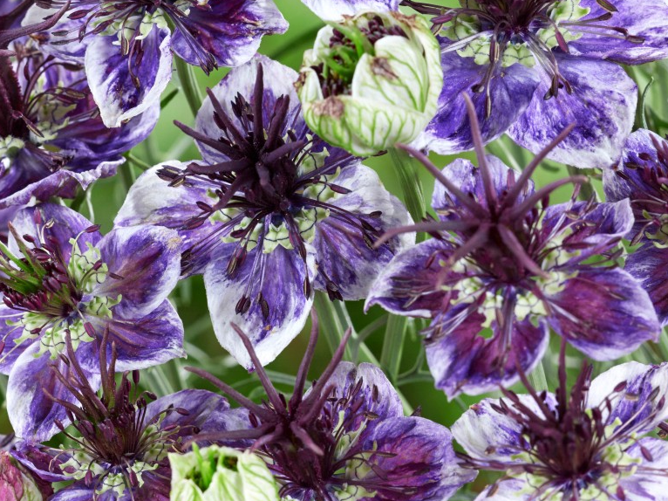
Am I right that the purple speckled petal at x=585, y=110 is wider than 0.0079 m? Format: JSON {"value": true}
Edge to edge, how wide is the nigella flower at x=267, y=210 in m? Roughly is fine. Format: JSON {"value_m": 0.04}
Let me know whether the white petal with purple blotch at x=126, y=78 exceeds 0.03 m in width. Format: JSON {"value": false}
